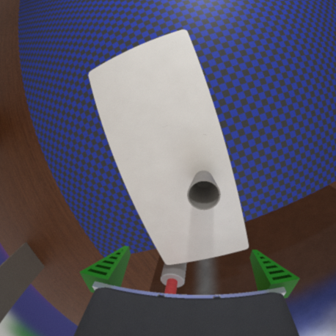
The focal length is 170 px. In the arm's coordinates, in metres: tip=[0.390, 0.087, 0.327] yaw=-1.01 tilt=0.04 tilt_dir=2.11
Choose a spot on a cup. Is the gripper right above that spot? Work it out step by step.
Cup: at (203, 191)
Spot straight below the gripper: (198, 163)
Error right in the image ≈ 0.018 m
Error up in the image ≈ -0.066 m
Image right, in the arm's axes = (cos(yaw), sin(yaw)) = (cos(-1.01), sin(-1.01)) = (0.532, -0.847)
Image up, in the arm's axes = (-sin(yaw), cos(yaw)) = (0.847, 0.532)
Move = error right · image right + error up · image up = 0.018 · (0.532, -0.847) + (-0.066) · (0.847, 0.532) = (-0.046, -0.050) m
Goal = tip + move = (0.390, 0.087) + (-0.046, -0.050) = (0.344, 0.037) m
Distance to move = √((-0.046)² + (-0.050)²) = 0.068 m
Lined up (within 0.02 m)? 0.068 ≥ 0.02, so no
